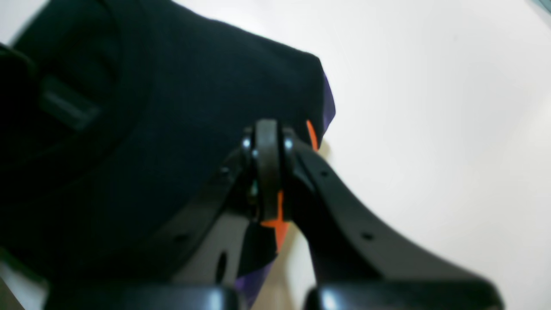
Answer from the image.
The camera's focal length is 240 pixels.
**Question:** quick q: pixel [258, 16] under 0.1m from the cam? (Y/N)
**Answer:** N

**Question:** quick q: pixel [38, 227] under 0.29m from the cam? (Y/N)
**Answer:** Y

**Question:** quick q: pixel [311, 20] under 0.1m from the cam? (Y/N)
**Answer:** N

